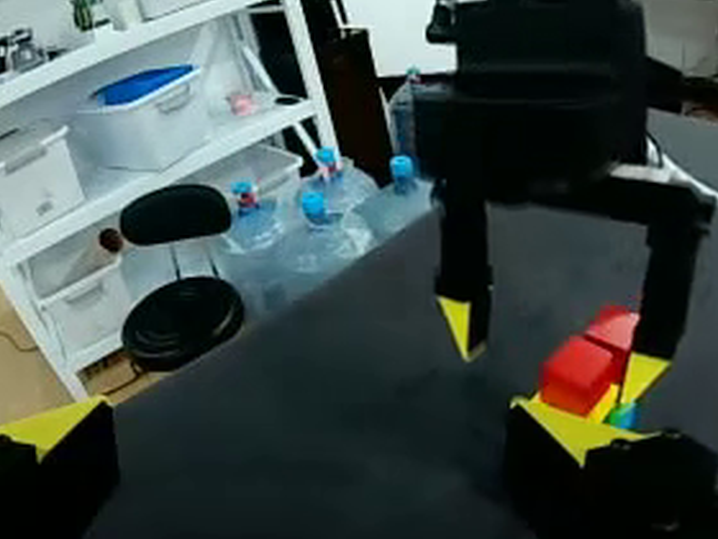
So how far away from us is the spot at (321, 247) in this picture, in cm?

137.3 centimetres

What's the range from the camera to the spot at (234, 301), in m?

1.258 metres

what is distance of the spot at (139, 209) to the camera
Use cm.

126.0 centimetres

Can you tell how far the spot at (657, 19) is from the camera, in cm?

256.5 centimetres

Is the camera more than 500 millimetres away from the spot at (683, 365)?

No

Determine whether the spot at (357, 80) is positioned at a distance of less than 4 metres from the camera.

Yes

